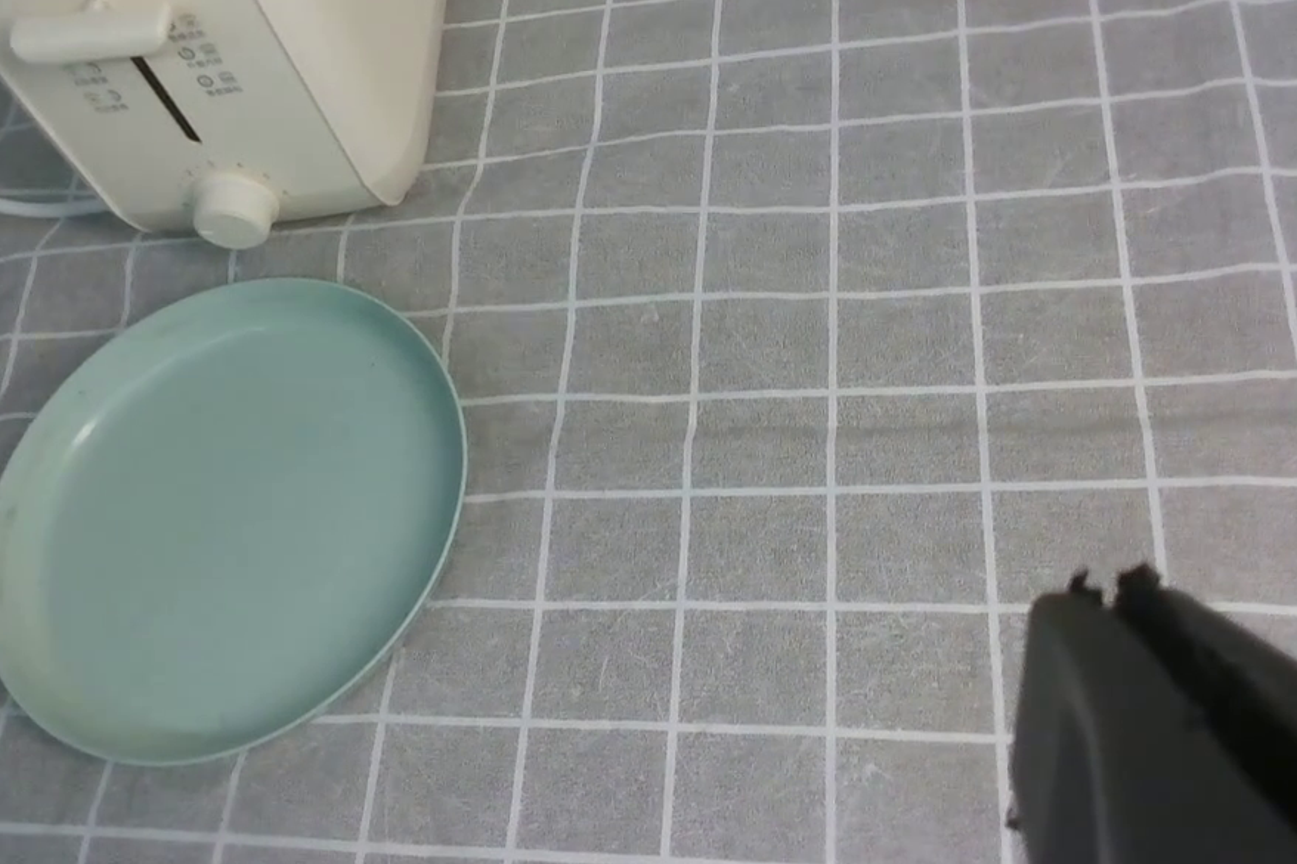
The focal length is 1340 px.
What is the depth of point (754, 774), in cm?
41.2
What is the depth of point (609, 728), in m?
0.432
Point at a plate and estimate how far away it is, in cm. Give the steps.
Location: (223, 522)
Edge pixels: (28, 715), (414, 328)
Size in pixels = √((414 − 28)² + (715 − 328)²) = 547 px
Real size ≈ 19.3 cm
Depth = focal length × real size ÷ size in pixels = 1340 × 19.3 ÷ 547 = 47.3 cm
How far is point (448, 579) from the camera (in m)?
0.474
